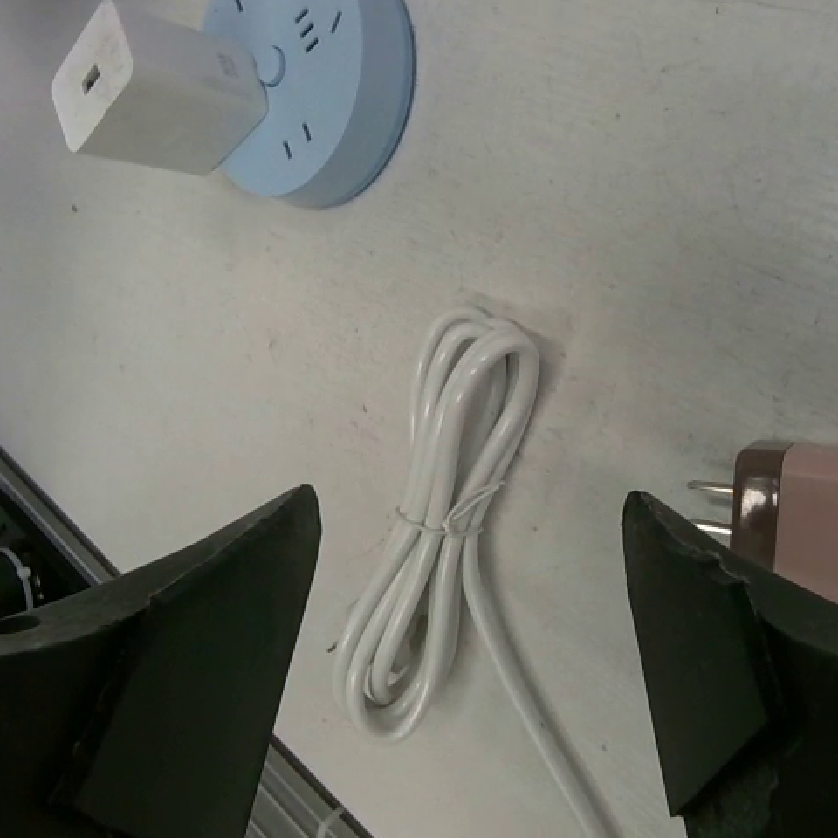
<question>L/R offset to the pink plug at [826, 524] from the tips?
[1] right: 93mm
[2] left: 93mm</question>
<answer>1</answer>
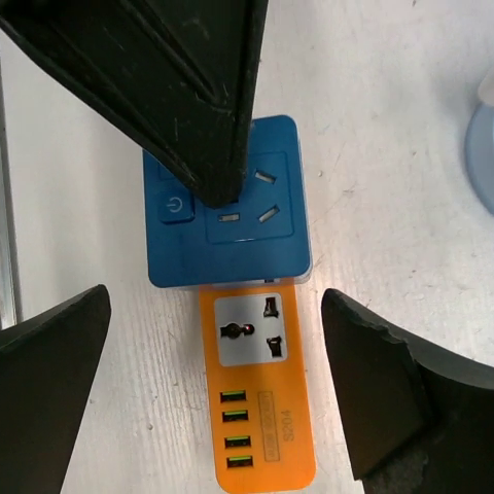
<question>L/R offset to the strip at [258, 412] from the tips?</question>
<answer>right: 20mm</answer>
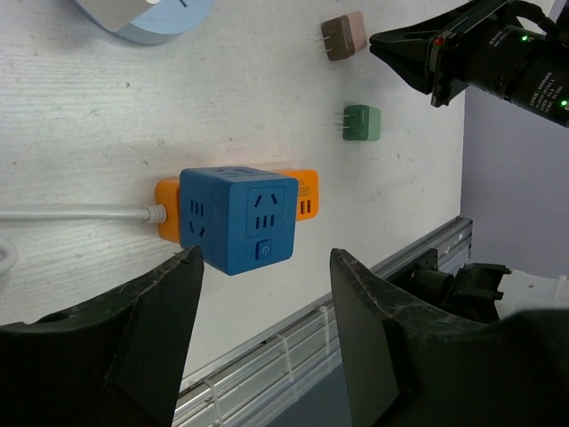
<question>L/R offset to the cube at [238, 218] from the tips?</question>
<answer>left: 19mm</answer>
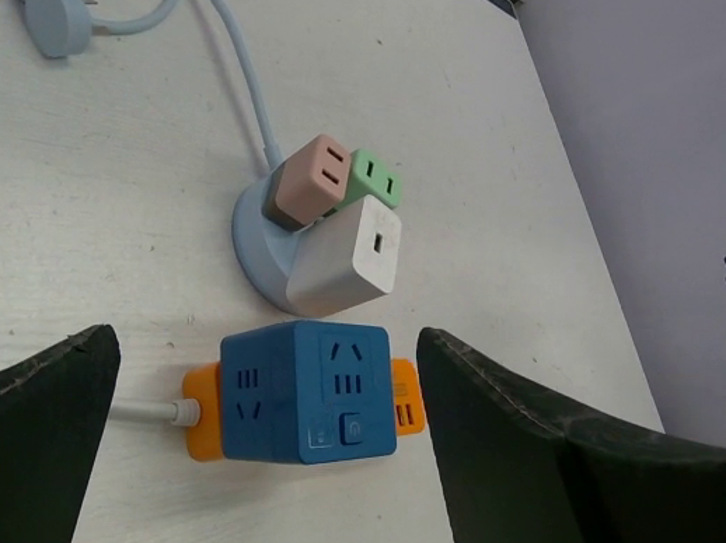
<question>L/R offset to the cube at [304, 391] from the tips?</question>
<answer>right: 13mm</answer>
